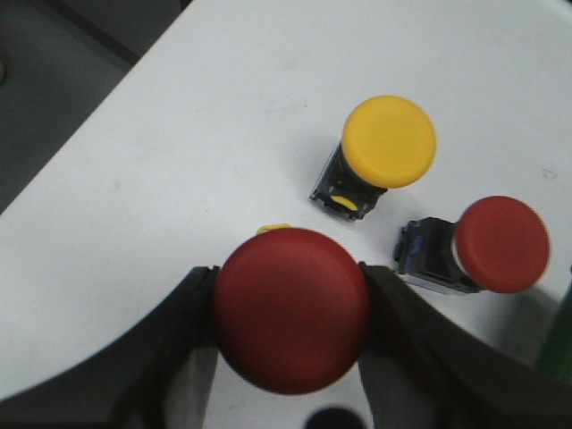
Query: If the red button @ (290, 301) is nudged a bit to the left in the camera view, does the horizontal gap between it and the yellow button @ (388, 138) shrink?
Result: no
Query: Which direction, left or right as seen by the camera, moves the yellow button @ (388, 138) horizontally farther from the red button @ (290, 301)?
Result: right
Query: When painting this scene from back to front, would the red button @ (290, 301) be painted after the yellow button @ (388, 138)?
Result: yes
